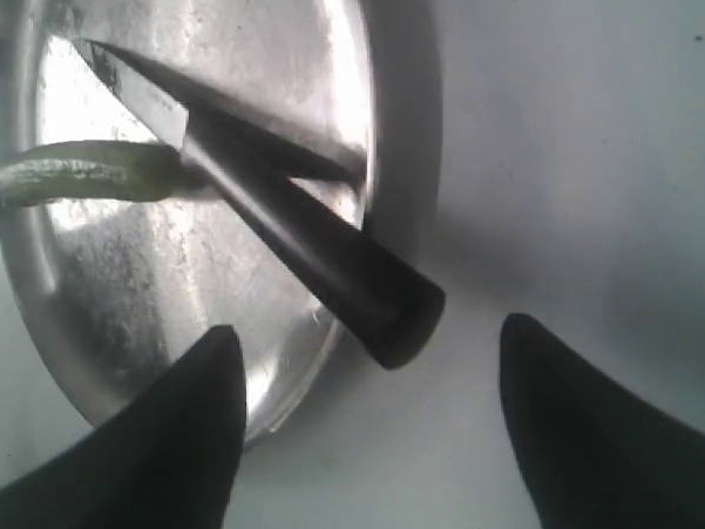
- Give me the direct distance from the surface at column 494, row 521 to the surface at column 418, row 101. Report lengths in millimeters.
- 121 millimeters
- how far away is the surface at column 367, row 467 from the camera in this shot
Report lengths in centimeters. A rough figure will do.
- 19 centimeters
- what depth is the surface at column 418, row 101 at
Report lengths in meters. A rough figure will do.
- 0.17 meters
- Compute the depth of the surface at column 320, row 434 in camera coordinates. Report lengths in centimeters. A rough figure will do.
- 20 centimeters
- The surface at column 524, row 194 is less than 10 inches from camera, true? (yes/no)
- yes
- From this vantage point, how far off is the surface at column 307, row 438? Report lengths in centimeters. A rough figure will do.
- 21 centimeters
